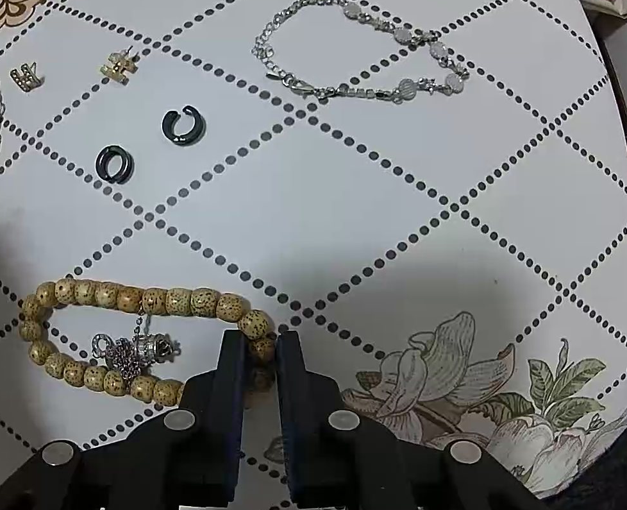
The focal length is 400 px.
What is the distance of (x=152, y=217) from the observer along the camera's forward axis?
0.417 ft

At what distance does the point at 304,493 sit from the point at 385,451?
1.7 cm

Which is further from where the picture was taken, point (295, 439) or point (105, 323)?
point (105, 323)

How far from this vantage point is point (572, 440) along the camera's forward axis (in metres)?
0.139

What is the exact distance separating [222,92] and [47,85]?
0.077 meters

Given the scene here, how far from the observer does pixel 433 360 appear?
134 mm

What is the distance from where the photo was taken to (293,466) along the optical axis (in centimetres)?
7.0

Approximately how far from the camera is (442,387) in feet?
0.441

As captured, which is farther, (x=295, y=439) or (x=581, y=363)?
(x=581, y=363)

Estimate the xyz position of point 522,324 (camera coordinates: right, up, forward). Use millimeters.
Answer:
(82, -27, 137)

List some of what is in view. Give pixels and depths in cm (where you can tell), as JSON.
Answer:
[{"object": "bead bracelet", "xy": [134, 299]}, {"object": "desk", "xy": [390, 204], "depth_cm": 13.3}]

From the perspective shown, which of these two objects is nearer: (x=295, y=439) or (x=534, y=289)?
(x=295, y=439)

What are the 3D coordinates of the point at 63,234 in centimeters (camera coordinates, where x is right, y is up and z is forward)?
(-9.1, 0.7, 12.4)

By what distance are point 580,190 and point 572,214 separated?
12 mm

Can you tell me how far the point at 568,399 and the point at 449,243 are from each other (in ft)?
0.309

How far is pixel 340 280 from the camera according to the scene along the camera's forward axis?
0.132m

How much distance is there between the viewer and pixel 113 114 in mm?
126

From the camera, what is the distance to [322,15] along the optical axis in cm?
13.3
